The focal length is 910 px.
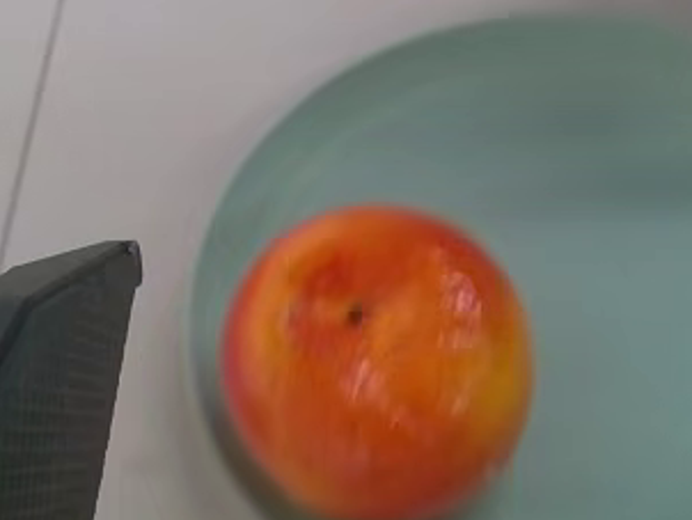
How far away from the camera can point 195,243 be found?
0.988 ft

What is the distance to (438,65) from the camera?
30.5 centimetres

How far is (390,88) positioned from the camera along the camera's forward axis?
30.5 centimetres

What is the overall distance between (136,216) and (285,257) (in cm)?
11.0

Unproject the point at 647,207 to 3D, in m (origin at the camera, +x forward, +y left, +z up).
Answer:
(0.272, -0.091, 0.016)

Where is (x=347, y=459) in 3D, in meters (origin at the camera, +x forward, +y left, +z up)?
(0.200, 0.000, -0.043)

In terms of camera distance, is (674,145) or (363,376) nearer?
(363,376)

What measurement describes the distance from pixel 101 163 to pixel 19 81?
0.07 metres

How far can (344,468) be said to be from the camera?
0.20 metres

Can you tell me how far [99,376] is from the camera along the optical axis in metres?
0.09

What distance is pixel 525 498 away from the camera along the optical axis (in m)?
0.23

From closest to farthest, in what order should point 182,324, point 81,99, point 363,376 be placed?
point 363,376, point 182,324, point 81,99

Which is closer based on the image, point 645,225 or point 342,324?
point 342,324

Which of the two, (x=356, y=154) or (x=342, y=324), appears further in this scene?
(x=356, y=154)

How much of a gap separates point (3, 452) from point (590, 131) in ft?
0.81

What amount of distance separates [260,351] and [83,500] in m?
0.13

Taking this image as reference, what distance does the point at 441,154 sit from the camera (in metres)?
0.29

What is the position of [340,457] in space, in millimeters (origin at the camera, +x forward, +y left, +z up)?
(200, 1, -43)

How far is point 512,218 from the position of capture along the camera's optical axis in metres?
0.28

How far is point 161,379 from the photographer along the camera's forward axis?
0.890 ft

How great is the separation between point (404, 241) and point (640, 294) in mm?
84

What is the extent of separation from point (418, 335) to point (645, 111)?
134 mm

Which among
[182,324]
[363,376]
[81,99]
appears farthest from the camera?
[81,99]
